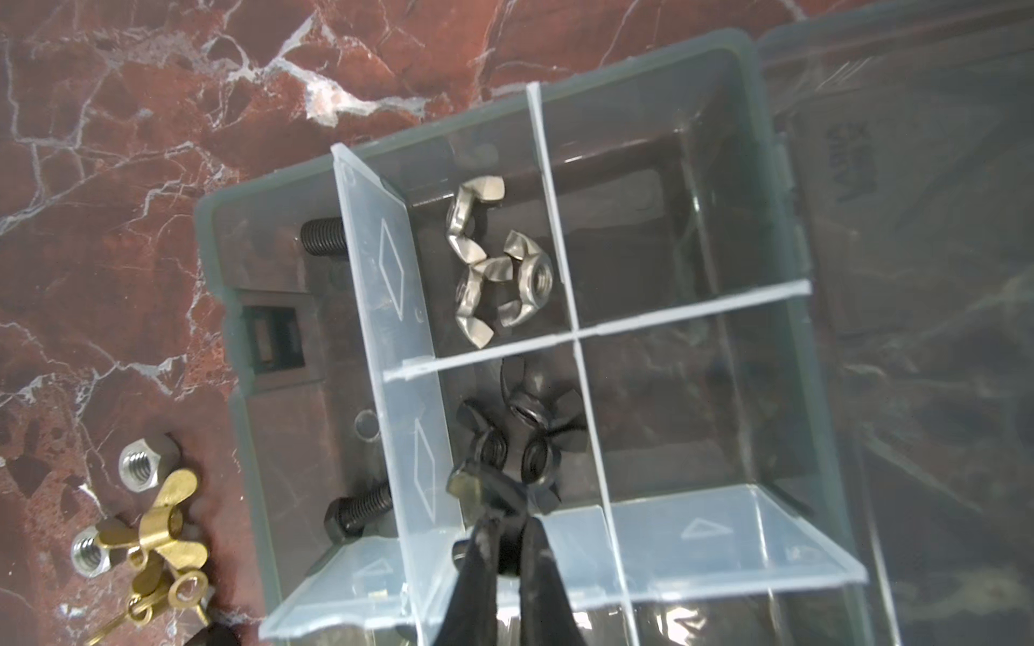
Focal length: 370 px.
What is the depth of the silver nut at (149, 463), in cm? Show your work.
Physical size ≈ 2.4 cm
Endpoints: (141, 438), (157, 485)
Size in the image = √((157 - 141)² + (485 - 438)²) = 50 px
Distance = focal length · physical size / size in the image = 370 · 2.4 / 50 = 17.8 cm
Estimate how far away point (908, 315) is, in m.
0.14
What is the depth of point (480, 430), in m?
0.16
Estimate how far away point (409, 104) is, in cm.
17.4
